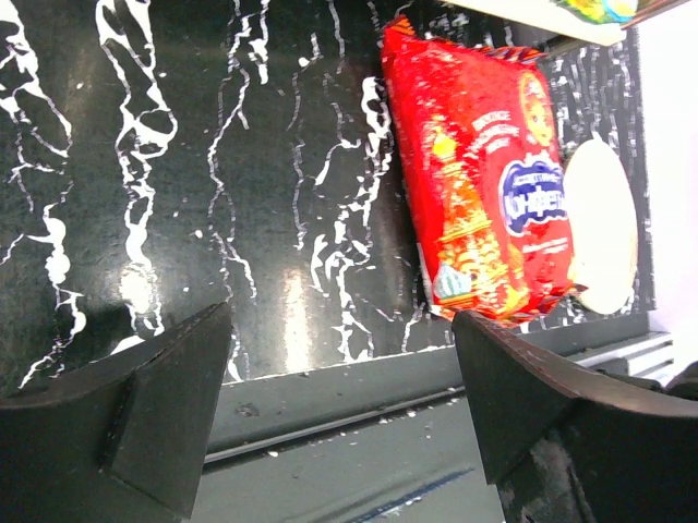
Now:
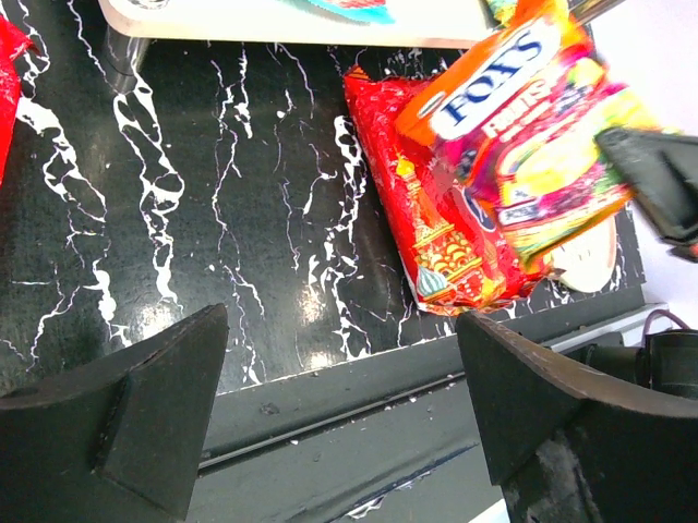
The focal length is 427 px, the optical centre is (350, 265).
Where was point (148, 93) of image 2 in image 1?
[145, 3]
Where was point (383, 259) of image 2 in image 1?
[398, 250]
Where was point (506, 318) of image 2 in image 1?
[518, 332]
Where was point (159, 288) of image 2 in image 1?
[129, 250]
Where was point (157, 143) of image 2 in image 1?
[148, 68]
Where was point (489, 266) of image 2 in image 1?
[514, 275]
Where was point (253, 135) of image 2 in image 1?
[268, 81]
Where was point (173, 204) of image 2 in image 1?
[160, 148]
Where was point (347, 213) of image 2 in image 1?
[365, 191]
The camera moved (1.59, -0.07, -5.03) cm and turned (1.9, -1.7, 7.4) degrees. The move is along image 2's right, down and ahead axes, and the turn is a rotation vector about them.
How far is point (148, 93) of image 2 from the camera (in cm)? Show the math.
In image 1: (145, 3)
Lens distortion: small
Without the rotation = (145, 3) rotated by (-1.9, 1.7, -7.4) degrees = (134, 52)
Shift in y = 52 - 93 = -41 px
Pixels from centre = 52 - 265 = -213 px
Depth = (focal length * move down - pixels from centre * move ahead) / shift = (427 * (-0.07) - (-213) * (-5.03)) / (-41) = (-29.89 - 1071.39) / (-41) = -1101.28 / (-41) = 26.9 cm
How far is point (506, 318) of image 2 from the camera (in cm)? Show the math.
In image 1: (518, 332)
Lens distortion: small
Without the rotation = (518, 332) rotated by (-1.9, 1.7, -7.4) degrees = (542, 324)
Shift in x = 542 - 506 = 36 px
Pixels from centre = 542 - 350 = 192 px
Depth = (focal length * move right - pixels from centre * move ahead) / shift = (427 * 1.59 - 192 * (-5.03)) / 36 = (678.93 - (-965.76)) / 36 = 1644.69 / 36 = 45.7 cm
